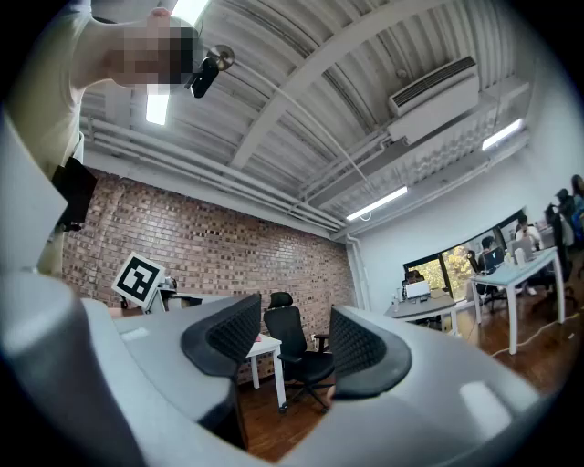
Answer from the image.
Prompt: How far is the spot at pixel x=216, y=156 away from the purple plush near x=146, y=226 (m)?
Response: no purple plush in view

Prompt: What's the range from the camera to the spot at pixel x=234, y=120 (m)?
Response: 1.24 metres

